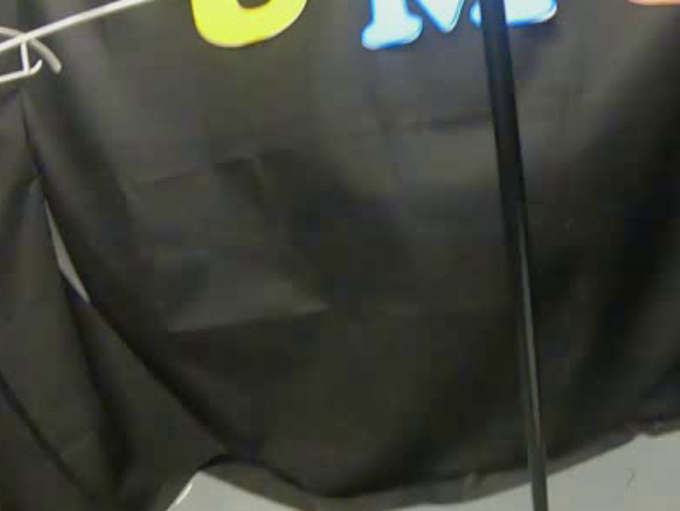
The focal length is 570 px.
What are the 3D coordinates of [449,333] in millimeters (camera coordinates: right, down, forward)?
(219, 179, 1100)

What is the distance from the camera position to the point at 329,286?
1.14 meters

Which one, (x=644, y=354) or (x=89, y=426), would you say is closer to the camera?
(x=644, y=354)

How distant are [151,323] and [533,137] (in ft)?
3.25

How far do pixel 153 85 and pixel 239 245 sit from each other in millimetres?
449

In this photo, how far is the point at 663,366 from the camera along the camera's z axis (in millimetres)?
986

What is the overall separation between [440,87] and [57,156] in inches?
36.92

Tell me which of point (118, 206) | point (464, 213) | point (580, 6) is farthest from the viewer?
point (118, 206)

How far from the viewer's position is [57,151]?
4.093 ft

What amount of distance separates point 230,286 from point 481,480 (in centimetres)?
78.1

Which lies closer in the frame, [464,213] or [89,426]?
[464,213]

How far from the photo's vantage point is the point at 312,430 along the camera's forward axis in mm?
1292

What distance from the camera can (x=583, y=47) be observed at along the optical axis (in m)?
0.84

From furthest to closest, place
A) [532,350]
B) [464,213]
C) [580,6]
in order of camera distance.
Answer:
[464,213]
[580,6]
[532,350]

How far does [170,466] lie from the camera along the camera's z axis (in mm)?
1432

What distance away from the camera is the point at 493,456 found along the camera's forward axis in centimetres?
121.8

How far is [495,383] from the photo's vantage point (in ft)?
3.68

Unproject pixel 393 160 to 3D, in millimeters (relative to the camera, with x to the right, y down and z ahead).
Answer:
(94, -200, 1016)

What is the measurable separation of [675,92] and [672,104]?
2.7 centimetres

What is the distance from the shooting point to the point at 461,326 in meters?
1.09

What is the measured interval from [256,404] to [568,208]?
879 mm

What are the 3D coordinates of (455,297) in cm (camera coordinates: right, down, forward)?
(22.5, 9.2, 106.6)
